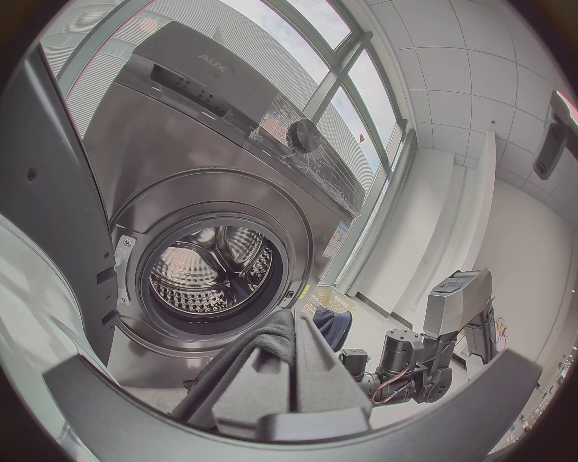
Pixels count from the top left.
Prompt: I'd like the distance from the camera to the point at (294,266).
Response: ~38.6 centimetres

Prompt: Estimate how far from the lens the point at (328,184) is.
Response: ~32.0 centimetres

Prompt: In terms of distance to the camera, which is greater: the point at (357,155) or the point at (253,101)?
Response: the point at (357,155)

